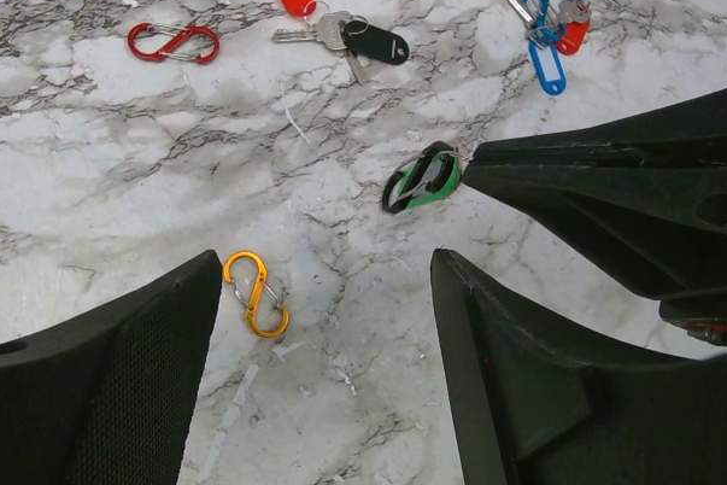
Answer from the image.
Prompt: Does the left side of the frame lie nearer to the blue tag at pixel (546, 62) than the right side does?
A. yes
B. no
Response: B

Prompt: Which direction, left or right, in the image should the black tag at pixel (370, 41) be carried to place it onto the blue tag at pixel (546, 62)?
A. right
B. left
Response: A

